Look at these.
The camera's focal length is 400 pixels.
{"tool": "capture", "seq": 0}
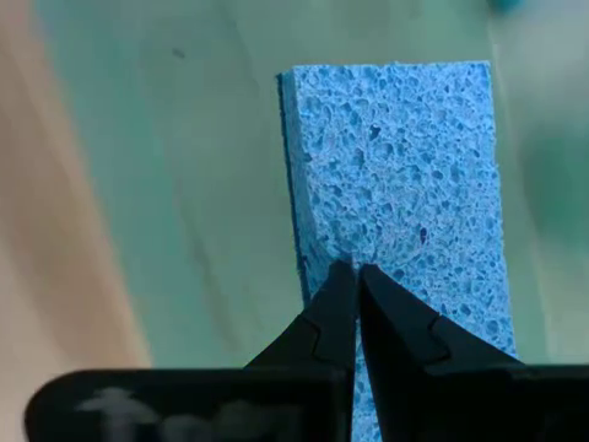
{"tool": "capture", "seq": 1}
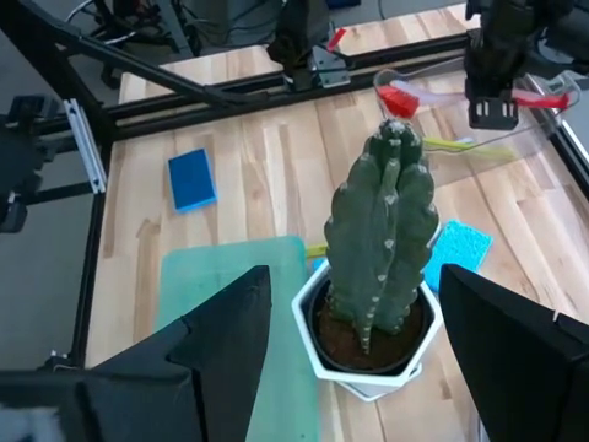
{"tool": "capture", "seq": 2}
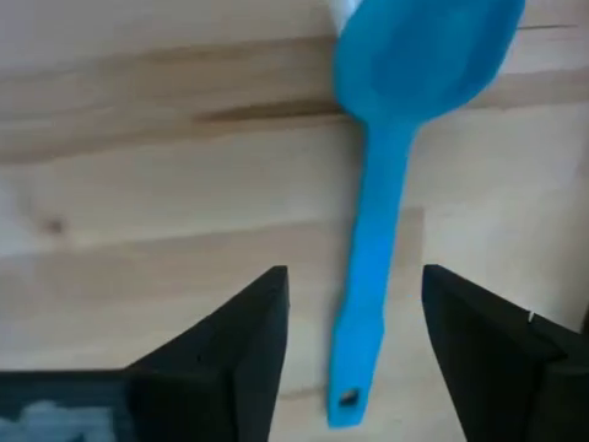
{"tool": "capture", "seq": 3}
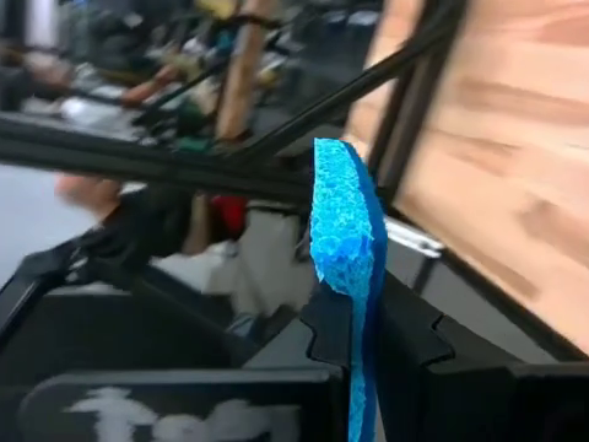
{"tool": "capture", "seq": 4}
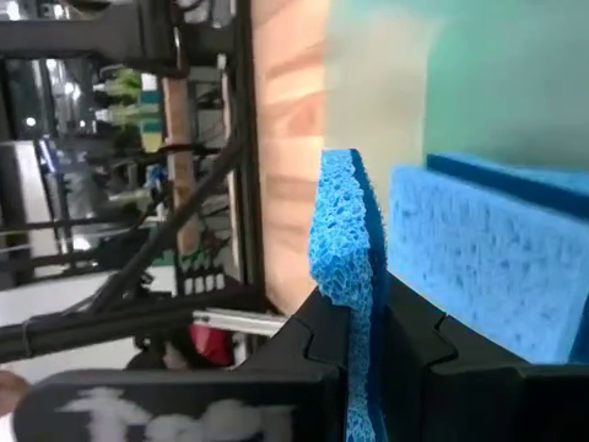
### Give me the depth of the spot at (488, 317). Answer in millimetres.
145 mm

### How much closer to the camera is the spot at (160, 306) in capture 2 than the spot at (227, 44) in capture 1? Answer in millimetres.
1605 mm

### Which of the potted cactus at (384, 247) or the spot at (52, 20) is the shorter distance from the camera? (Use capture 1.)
The potted cactus at (384, 247)

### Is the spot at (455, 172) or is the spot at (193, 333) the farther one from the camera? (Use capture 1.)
The spot at (455, 172)

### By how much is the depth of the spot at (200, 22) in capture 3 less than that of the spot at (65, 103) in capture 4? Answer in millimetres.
3009 mm

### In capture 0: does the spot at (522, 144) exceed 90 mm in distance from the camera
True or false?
True

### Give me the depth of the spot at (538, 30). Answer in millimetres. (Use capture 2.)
108 mm

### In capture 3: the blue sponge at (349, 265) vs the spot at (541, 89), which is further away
The spot at (541, 89)

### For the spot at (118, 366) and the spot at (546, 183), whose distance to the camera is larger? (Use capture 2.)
The spot at (118, 366)

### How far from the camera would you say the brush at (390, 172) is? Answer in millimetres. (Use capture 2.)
125 mm

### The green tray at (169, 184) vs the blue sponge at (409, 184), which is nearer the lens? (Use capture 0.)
The blue sponge

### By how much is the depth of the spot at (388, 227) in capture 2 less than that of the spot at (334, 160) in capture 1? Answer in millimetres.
508 mm

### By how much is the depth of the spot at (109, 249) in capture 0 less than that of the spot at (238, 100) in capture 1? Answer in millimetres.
531 mm

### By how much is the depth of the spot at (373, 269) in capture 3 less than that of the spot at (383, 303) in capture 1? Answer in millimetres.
194 mm

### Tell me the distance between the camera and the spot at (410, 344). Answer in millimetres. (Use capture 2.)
175 mm

